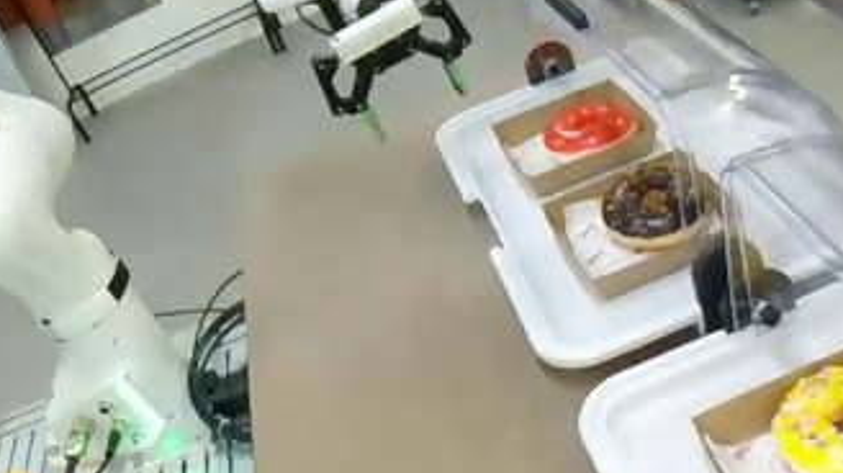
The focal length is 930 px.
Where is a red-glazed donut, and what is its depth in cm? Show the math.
Position in the image: (587, 127)
Endpoints: (546, 137), (633, 115)
Apparent size = sqrt((633 - 546)**2 + (137 - 115)**2) = 90 px
Actual size ~ 9.1 cm
Distance = focal length * actual size / apparent size = 930 * 9.1 / 90 = 94.0 cm
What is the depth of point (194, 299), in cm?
266.7
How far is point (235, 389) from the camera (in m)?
1.05
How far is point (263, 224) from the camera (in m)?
1.08
